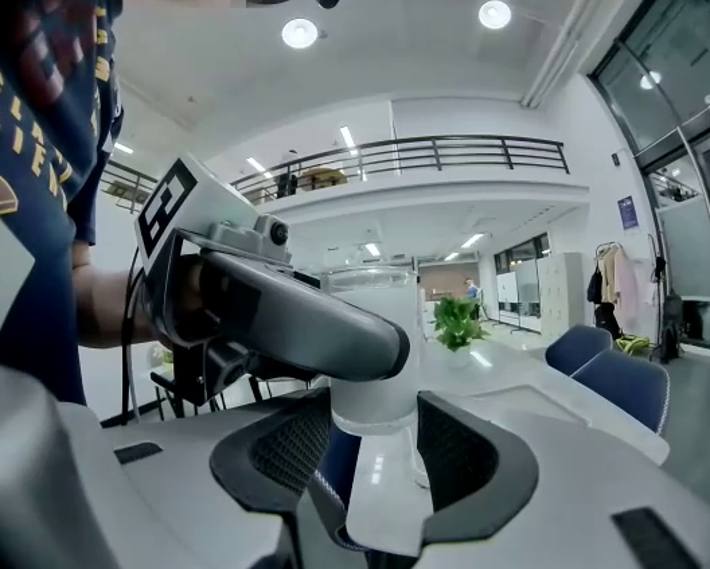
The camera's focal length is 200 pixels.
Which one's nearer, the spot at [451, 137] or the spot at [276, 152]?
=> the spot at [451, 137]
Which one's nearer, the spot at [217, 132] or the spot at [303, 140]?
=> the spot at [217, 132]
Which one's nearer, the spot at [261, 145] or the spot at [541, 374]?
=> the spot at [541, 374]
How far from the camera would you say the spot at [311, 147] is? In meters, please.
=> 5.34 m
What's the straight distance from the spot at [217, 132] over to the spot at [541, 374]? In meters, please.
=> 6.51 m
